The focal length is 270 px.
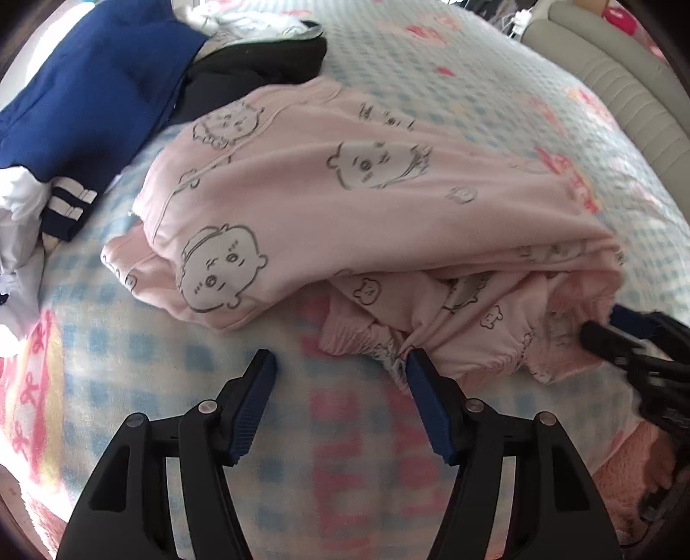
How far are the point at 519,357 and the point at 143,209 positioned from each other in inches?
8.22

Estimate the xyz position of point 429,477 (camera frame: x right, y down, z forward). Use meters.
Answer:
(0.044, 0.093, 0.100)

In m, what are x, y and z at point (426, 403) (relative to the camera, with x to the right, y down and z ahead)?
(0.031, 0.041, 0.083)

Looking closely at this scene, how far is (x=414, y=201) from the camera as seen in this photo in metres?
0.097

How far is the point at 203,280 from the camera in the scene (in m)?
0.099

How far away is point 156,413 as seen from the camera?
0.094m

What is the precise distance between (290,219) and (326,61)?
0.351 metres

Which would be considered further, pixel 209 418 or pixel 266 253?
pixel 266 253

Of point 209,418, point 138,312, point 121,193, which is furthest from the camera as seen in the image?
point 121,193

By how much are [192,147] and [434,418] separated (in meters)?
0.159

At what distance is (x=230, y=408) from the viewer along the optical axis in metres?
0.071

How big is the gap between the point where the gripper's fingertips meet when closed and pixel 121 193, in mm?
203

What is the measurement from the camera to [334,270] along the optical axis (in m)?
0.098

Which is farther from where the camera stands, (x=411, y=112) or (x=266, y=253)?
(x=411, y=112)

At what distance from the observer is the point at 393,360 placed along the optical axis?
0.369 ft

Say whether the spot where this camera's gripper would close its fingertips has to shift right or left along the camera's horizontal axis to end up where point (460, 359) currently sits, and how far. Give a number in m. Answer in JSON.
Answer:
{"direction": "right", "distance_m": 0.054}

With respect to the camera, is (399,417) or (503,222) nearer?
(503,222)

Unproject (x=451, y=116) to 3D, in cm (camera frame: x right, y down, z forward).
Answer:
(12.2, -18.4, 22.6)

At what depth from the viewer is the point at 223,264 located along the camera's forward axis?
0.325 feet

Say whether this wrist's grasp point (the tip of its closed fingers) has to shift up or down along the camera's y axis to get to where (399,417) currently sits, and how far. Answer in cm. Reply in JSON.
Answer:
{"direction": "down", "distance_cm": 2.6}

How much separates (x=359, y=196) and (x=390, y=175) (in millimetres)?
20

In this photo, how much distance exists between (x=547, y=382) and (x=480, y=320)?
77 millimetres

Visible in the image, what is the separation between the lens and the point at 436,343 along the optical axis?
0.108 metres

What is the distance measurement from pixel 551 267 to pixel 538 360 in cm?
5.5

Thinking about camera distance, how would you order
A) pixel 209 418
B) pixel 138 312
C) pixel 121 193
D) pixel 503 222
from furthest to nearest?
pixel 121 193, pixel 138 312, pixel 503 222, pixel 209 418

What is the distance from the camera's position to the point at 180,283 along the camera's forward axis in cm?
10.0

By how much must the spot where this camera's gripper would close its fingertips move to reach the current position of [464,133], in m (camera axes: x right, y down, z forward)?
(0.126, -0.189, 0.083)
